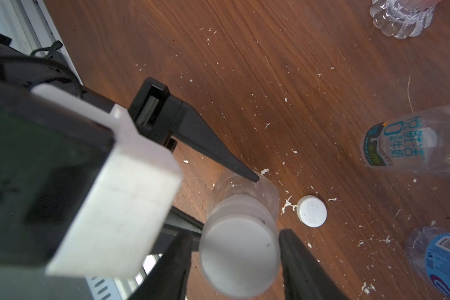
The white cap at 311,208 is the target; the vertical direction the squarish bottle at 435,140 needs to travel in the image is down.
from the camera's view, the squarish bottle is, relative to the white cap at 311,208, on the right.
the depth move for the white cap at 311,208 to reach the squarish bottle, relative to the camera, is closer
